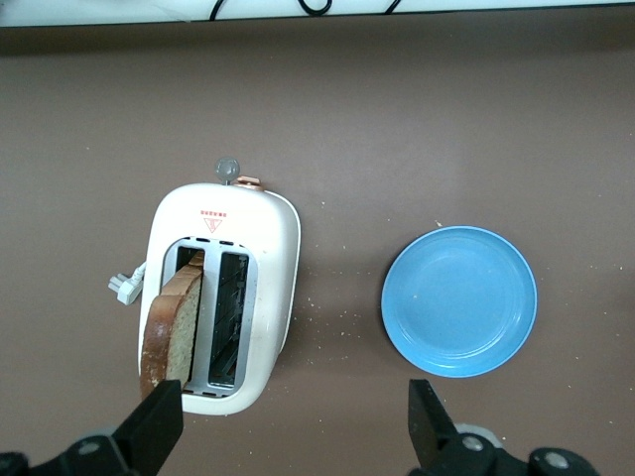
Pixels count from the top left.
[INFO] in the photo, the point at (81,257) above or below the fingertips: above
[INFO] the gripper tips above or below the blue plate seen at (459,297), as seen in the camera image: below
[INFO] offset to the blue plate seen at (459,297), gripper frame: 19.3 centimeters right, 4.0 centimeters down and 34.0 centimeters forward
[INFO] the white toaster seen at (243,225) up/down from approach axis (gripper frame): 6.1 centimeters up
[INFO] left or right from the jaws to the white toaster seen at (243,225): left
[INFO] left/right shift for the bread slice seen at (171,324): 10.1 centimeters left
